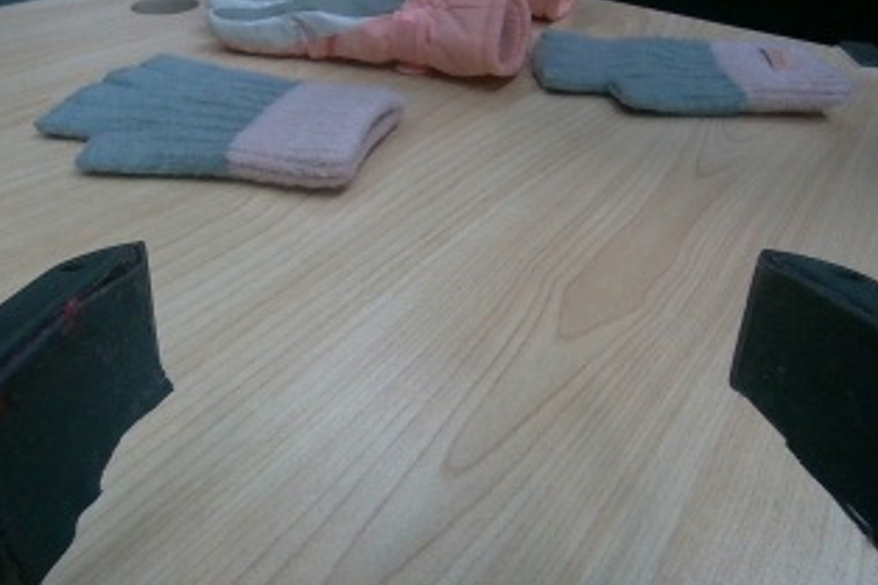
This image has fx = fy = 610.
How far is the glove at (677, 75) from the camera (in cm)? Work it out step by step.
True size ~ 16.1 cm
Edges: (534, 68), (852, 85)
Size in the image = sqrt((852 - 534)**2 + (85 - 68)**2) = 318 px
Depth = focal length * true size / size in the image = 610 * 16.1 / 318 = 30.9 cm
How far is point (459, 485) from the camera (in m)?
0.143
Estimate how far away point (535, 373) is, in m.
0.170
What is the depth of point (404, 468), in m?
0.146
